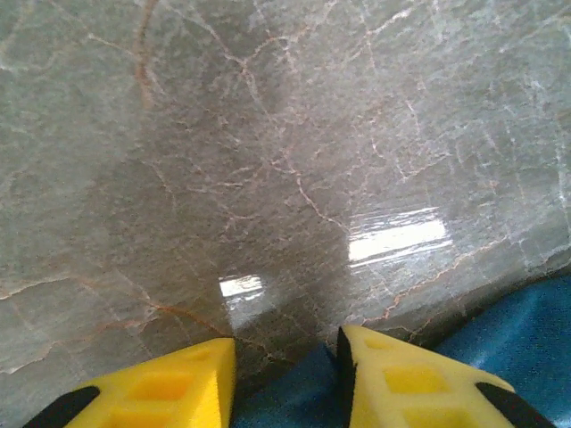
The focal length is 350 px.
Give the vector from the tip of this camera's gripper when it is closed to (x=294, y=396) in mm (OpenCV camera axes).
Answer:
(3, 15, 2)

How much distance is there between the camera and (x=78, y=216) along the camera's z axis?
0.247 feet

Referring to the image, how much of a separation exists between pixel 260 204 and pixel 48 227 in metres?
0.046

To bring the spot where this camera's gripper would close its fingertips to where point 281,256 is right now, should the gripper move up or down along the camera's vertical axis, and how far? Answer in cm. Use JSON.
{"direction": "up", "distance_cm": 2.4}

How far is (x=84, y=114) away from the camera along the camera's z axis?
68 mm

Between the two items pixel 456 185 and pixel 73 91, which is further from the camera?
pixel 456 185

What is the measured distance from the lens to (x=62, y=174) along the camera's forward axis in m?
0.071

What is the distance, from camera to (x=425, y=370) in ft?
0.226

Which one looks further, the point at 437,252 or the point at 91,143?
the point at 437,252

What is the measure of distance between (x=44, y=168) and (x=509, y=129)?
106 millimetres

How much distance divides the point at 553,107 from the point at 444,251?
44 mm

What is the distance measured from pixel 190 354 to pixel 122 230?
0.032m

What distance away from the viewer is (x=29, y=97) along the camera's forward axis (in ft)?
0.213

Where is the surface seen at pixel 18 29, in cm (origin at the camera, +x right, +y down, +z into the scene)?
(-4.6, -3.2, 6.1)

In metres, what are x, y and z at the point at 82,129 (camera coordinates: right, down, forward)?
(-0.039, -0.017, 0.069)

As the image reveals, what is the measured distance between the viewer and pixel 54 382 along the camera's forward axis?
0.297ft

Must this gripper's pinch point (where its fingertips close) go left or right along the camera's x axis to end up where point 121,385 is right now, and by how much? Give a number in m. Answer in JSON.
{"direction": "left", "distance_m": 0.031}

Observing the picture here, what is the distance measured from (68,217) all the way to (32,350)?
3.8 cm

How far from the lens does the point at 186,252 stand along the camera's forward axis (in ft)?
0.272

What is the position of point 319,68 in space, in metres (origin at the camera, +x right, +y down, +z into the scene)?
(0.008, -0.030, 0.072)

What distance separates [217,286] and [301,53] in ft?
0.188

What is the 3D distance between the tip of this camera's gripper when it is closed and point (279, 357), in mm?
10

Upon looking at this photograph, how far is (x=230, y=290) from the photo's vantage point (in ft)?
0.293

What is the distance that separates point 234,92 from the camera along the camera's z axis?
7.1 cm
